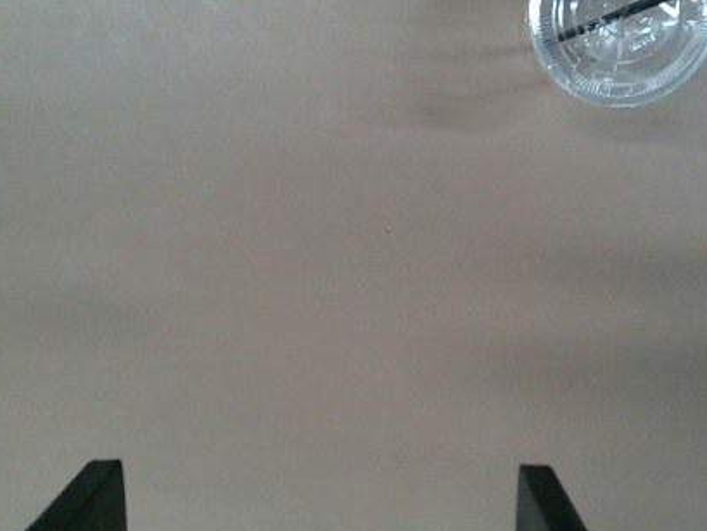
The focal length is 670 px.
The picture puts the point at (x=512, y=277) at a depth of 51.9 cm.
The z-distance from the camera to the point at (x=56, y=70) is 52.0 cm.
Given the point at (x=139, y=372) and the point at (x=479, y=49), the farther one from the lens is the point at (x=139, y=372).
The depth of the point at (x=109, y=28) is 50.8 cm.
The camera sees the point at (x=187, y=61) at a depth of 50.7 cm.
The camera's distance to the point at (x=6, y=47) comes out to 52.1 cm.
